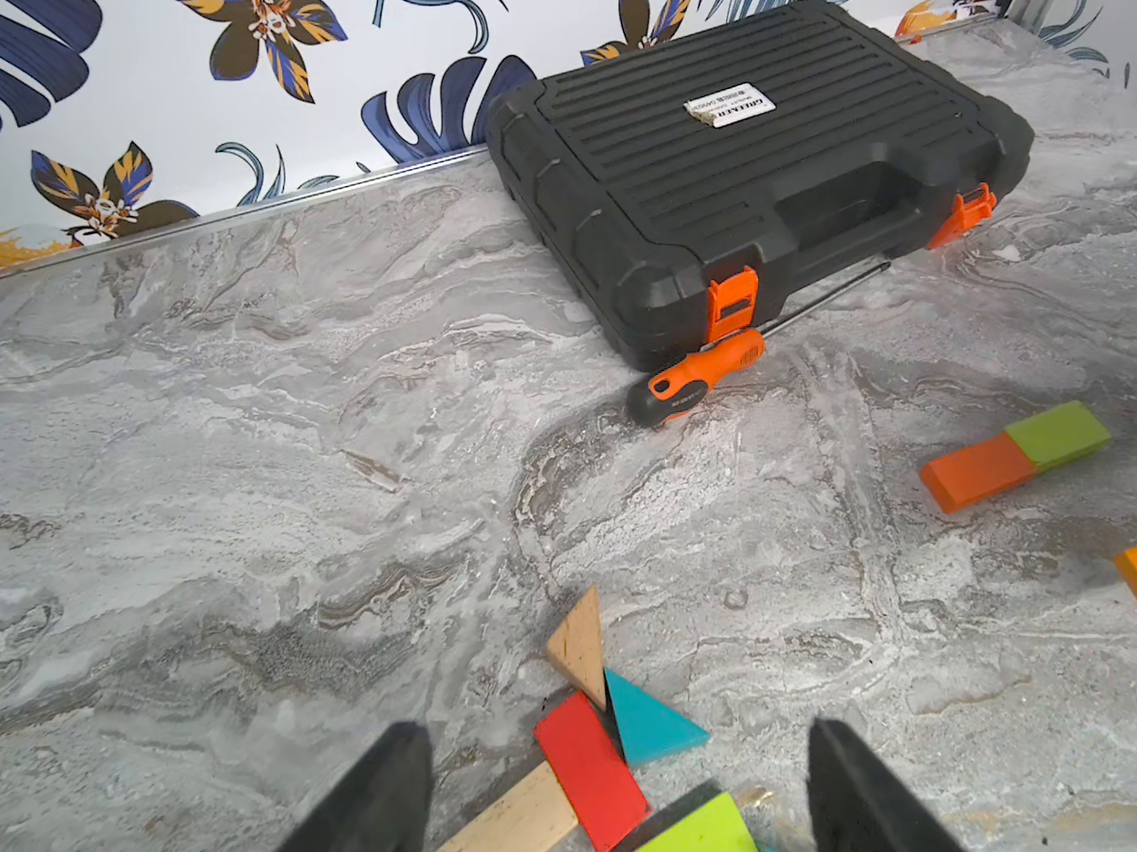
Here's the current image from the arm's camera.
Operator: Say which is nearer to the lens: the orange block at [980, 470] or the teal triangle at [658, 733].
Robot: Of the orange block at [980, 470] and the teal triangle at [658, 733], the one in front from the camera's view is the teal triangle.
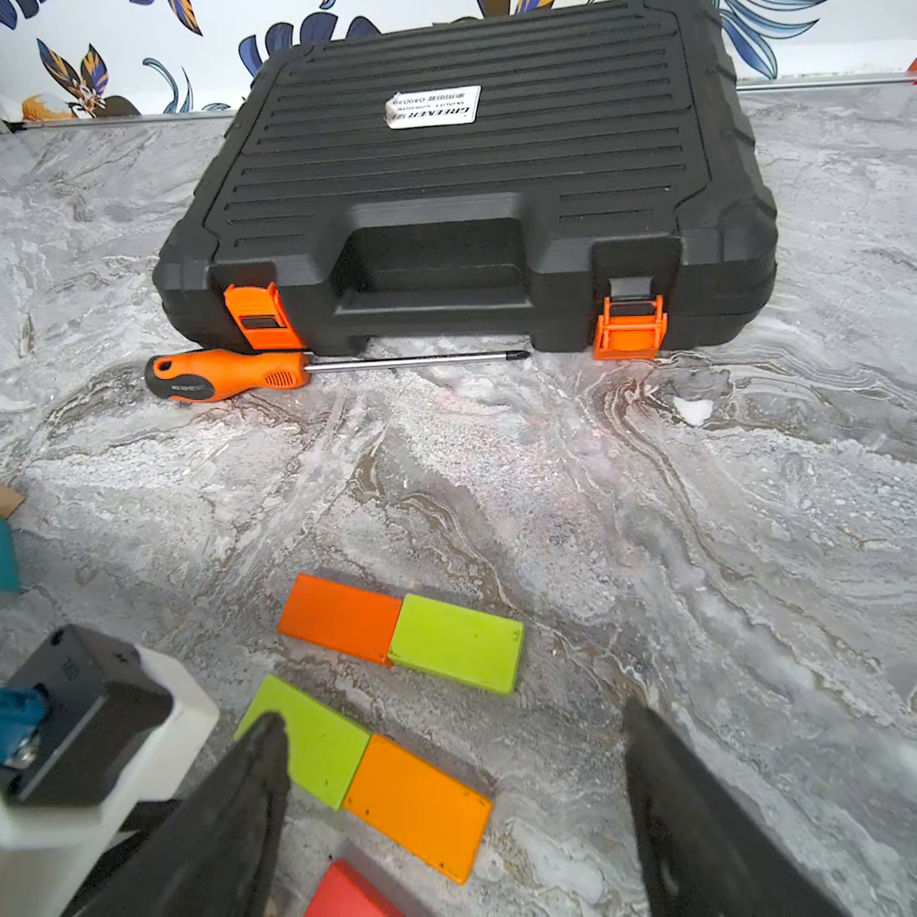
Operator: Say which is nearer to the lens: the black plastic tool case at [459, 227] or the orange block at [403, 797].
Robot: Of the black plastic tool case at [459, 227] and the orange block at [403, 797], the one in front from the camera's view is the orange block.
